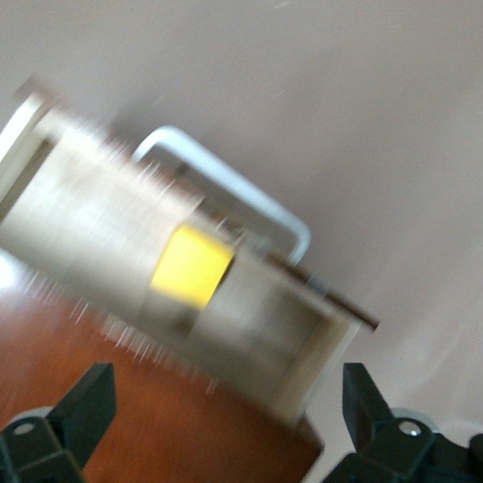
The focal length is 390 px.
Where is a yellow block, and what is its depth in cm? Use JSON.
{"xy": [195, 261], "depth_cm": 32.5}
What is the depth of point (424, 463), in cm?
9.3
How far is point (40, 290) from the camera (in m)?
0.258
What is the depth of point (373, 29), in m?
0.489
